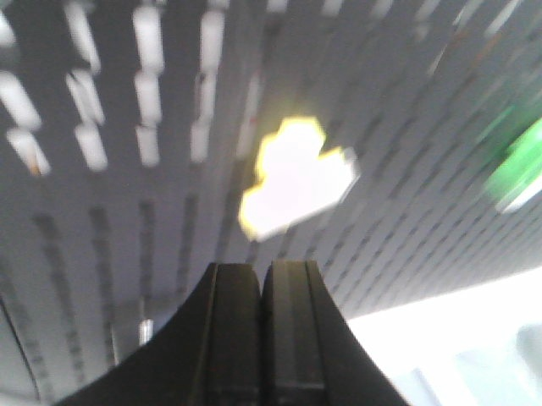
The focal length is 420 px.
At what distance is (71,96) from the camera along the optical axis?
0.12 metres

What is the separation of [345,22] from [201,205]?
84mm

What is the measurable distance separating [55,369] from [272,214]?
13.1 centimetres

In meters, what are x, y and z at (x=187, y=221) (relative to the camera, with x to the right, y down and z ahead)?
(-0.029, 0.014, 0.166)

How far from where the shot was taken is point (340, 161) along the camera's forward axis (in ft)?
0.58

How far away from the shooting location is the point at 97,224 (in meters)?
0.15

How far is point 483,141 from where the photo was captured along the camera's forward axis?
200 millimetres

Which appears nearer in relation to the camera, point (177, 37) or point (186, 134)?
point (177, 37)

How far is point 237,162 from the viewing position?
6.21 inches

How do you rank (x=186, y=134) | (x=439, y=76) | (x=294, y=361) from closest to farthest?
1. (x=294, y=361)
2. (x=186, y=134)
3. (x=439, y=76)

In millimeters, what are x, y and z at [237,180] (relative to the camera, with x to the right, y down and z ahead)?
(-9, -2, 164)

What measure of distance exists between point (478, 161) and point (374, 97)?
88 mm

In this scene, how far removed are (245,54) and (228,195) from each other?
5.9cm

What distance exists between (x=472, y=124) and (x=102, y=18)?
0.517ft

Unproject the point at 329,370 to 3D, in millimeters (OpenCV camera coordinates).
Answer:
(11, 31, 71)

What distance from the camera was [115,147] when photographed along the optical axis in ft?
0.44

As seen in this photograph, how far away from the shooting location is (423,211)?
226 millimetres

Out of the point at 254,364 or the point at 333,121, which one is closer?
the point at 254,364

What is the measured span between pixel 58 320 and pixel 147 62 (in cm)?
12.3

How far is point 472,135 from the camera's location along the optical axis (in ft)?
0.64

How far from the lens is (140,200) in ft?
0.49

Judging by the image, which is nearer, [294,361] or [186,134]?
[294,361]

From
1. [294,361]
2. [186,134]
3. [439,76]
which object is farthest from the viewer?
[439,76]
